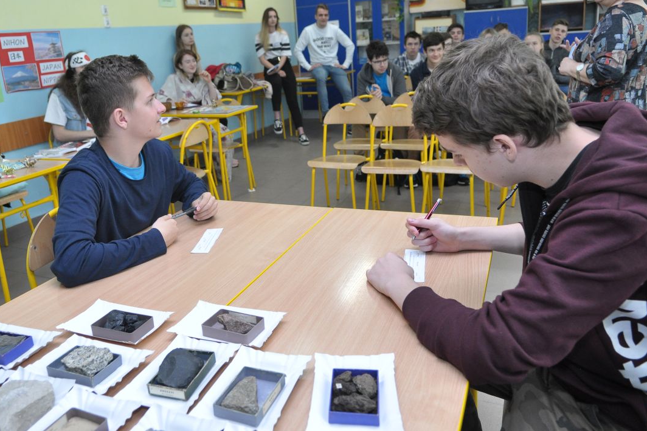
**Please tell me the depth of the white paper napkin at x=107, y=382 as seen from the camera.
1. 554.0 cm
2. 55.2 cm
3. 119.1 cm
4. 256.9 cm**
3

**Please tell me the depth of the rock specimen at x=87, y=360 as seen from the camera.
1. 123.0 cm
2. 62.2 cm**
1

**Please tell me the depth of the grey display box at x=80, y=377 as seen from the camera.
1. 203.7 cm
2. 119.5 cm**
2

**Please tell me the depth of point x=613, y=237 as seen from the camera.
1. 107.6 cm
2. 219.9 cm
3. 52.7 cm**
1

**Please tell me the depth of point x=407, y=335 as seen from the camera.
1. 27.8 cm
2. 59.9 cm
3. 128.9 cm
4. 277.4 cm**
3

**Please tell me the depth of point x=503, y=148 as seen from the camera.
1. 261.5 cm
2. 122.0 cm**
2

